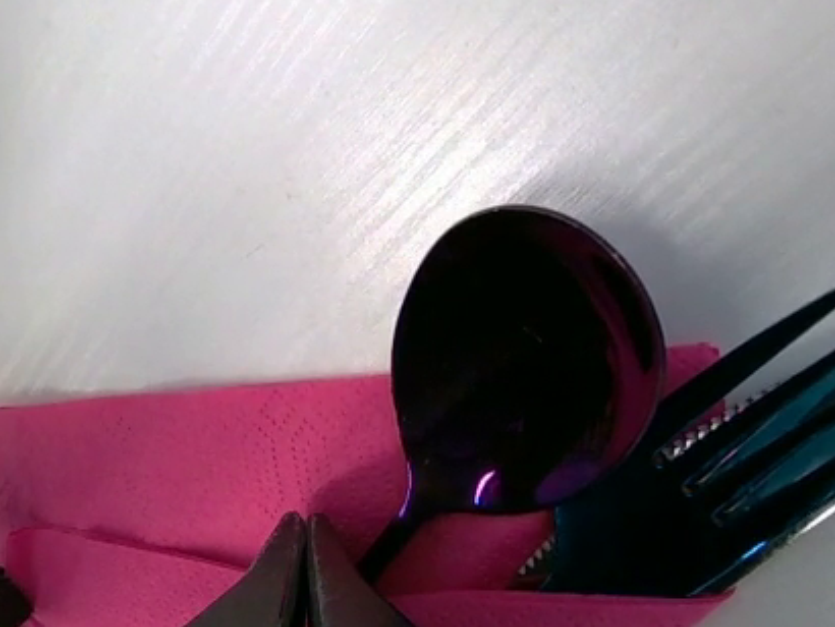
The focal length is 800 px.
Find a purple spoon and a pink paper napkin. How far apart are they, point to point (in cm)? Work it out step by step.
Purple spoon: at (528, 351), depth ≈ 10.7 cm
Pink paper napkin: at (125, 507), depth ≈ 18.2 cm
Offset across the image ≈ 7.7 cm
Depth offset = 18.2 − 10.7 = 7.5 cm
Distance = √(offset across the image² + depth offset²) = √(7.7² + 7.5²) = 10.7 cm
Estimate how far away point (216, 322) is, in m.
0.159
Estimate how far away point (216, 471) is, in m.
0.164
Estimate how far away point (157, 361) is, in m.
0.170
